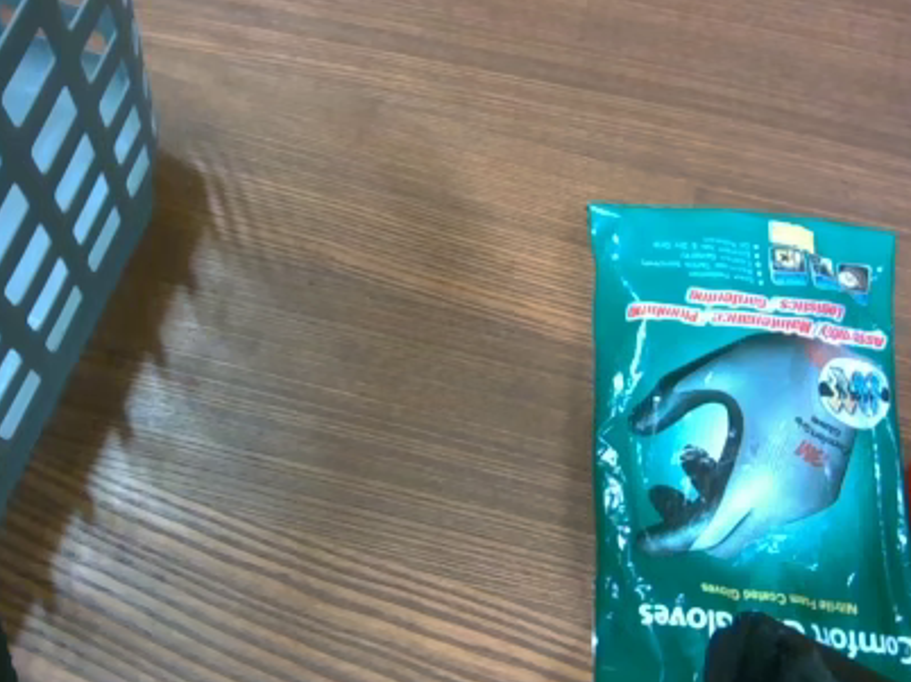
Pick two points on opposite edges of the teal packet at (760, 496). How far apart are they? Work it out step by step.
True size ≈ 12.5 cm
Edges: (597, 501), (903, 492)
Size in pixels = sqrt((903 - 597)^2 + (501 - 492)^2) = 306 px
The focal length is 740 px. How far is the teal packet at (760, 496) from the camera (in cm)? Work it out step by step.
Depth = focal length * true size / size in pixels = 740 * 12.5 / 306 = 30.2 cm
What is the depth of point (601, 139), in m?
0.374
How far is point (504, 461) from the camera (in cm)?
31.8
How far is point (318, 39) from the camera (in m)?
0.394
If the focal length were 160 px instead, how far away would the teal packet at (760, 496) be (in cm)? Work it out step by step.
Depth = focal length * true size / size in pixels = 160 * 12.5 / 306 = 6.5 cm
